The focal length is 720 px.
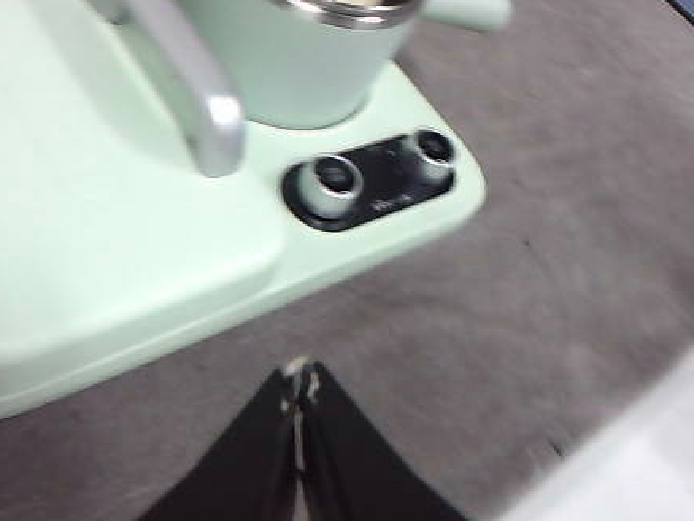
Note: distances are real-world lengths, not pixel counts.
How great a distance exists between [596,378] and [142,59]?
1.160ft

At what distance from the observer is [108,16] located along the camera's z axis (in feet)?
1.19

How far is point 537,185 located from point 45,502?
435mm

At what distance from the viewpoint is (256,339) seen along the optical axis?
16.07 inches

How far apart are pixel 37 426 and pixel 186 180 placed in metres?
0.13

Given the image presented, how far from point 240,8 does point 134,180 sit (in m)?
0.11

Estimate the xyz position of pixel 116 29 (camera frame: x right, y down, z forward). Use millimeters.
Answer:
(-121, -122, 367)

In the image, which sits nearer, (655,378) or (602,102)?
(655,378)

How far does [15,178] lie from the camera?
0.30m

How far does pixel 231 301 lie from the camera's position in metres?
0.33

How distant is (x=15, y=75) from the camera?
326 mm

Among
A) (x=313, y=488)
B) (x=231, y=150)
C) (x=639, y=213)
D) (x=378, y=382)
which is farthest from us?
(x=639, y=213)

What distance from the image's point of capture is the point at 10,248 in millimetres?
280

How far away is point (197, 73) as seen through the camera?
0.32m

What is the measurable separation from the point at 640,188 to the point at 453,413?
0.33m

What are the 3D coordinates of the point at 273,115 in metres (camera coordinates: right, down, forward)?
(-0.043, -0.085, 0.415)

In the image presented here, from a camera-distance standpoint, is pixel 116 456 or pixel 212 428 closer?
pixel 116 456

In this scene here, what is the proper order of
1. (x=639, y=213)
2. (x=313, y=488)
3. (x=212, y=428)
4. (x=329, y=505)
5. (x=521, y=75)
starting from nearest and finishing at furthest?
1. (x=329, y=505)
2. (x=313, y=488)
3. (x=212, y=428)
4. (x=639, y=213)
5. (x=521, y=75)

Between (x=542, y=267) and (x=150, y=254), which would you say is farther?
(x=542, y=267)

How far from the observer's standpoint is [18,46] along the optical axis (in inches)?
13.21

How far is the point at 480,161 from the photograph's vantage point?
0.59m

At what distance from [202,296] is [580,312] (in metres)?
0.32

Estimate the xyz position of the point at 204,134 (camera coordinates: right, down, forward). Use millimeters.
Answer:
(-66, -58, 325)
